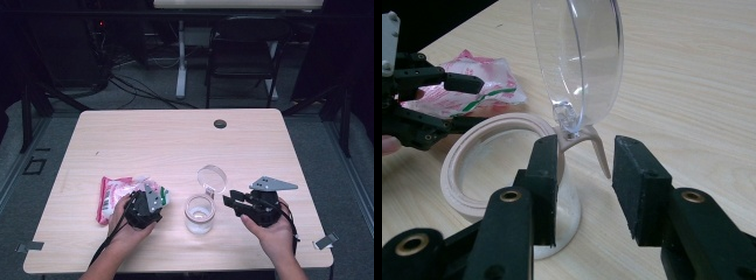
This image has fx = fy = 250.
- Depth comparison between the spot at [613, 65] and the spot at [704, 206]: which is farther?
[1] the spot at [704, 206]
[2] the spot at [613, 65]
- [2]
- Depth comparison between the spot at [551, 54] and the spot at [438, 217]: which is farther?
[1] the spot at [551, 54]
[2] the spot at [438, 217]
- [2]
- Depth comparison between the spot at [579, 185] and the spot at [627, 205]: which is farther?
[1] the spot at [579, 185]
[2] the spot at [627, 205]
- [1]
- Camera-to-spot at [567, 122] range?
[1] 6in
[2] 9in
[3] 4in
[4] 2in
- [1]
- Distance between the spot at [627, 205] and the spot at [438, 217] please
[1] 4in
[2] 9in
- [2]
